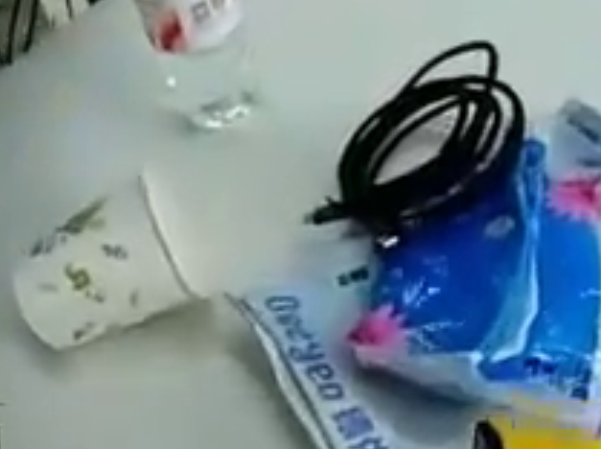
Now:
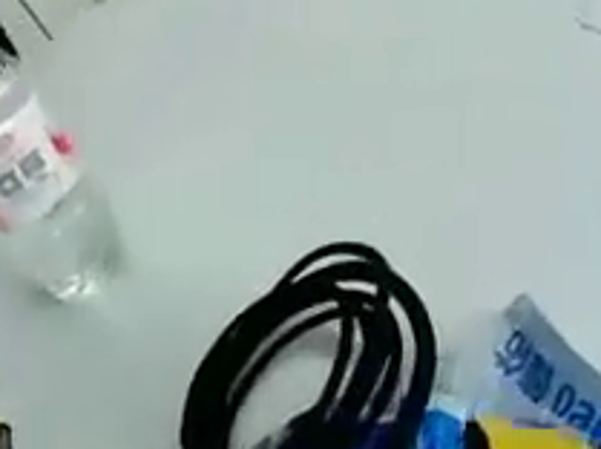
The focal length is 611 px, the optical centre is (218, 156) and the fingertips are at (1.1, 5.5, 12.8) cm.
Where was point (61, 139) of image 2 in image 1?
out of view
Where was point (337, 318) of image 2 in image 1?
[455, 104]
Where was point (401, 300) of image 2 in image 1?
[501, 90]
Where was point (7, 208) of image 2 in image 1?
[194, 32]
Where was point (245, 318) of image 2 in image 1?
[378, 114]
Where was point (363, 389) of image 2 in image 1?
[481, 128]
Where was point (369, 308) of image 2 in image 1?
[480, 94]
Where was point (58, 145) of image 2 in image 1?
out of view
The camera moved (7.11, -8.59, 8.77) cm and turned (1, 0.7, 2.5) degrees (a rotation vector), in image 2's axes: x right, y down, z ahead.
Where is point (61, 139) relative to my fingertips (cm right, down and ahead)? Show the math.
Same point in image 1: out of view, so can't triangulate
Depth by eye ≈ 27.1 cm
Right of the camera = (x - centre x) · depth / focal length = (61 - 218) · 27.1 / 611 = -7.0 cm
Down from the camera = (y - centre y) · depth / focal length = (139 - 156) · 27.1 / 611 = -0.8 cm
Offset = (right, down, depth) - fingertips = (-7.0, -0.8, 27.1) - (1.1, 5.5, 12.8) = (-8.1, -6.3, 14.3) cm
Between the fingers? no
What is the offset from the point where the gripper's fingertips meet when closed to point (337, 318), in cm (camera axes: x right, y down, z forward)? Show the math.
Same point in image 1: (455, 104)
Lens distortion: significant, but it mostly cancels in the depth
Without the rotation = (455, 104) rotated by (-1, -0.7, -2.5) degrees = (444, 105)
Shift in y = 105 - 318 = -213 px
Pixels from centre = 105 - 156 = -51 px
Depth = (focal length · move down - pixels from centre · move ahead) / shift = (611 · (-8.59) - (-51) · 8.77) / (-213) = (-5248.49 - (-447.27)) / (-213) = -4801.22 / (-213) = 22.5 cm
Right of the camera ≈ 4.6 cm
Down from the camera ≈ 6.2 cm
Offset = (right, down, depth) - fingertips = (4.6, 6.2, 22.5) - (1.1, 5.5, 12.8) = (3.5, 0.7, 9.7) cm
Between the fingers? no
